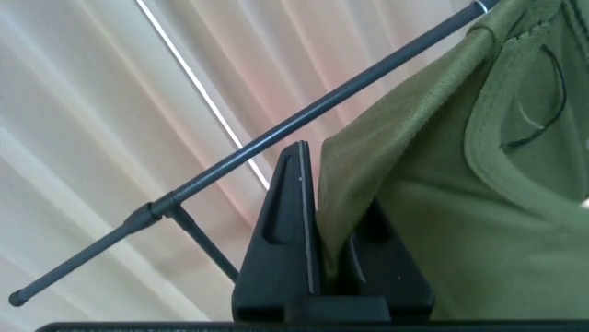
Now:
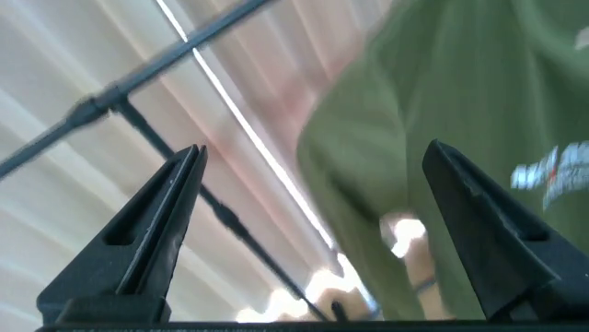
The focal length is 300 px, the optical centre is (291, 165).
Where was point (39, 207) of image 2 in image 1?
[76, 278]
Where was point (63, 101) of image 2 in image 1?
[111, 182]
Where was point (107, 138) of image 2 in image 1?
hidden
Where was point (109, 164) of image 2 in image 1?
[146, 238]
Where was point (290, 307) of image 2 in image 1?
out of view
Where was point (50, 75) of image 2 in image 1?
[103, 159]
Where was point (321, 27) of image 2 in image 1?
[354, 114]
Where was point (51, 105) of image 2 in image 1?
[101, 185]
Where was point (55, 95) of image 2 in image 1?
[106, 177]
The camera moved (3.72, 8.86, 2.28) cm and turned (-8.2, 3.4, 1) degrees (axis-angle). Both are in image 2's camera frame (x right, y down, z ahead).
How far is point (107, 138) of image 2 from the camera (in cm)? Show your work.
In image 1: hidden, so can't triangulate
Depth by eye ≈ 70.4 cm
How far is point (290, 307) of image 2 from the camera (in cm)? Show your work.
In image 1: out of view, so can't triangulate
Depth by eye ≈ 123.9 cm
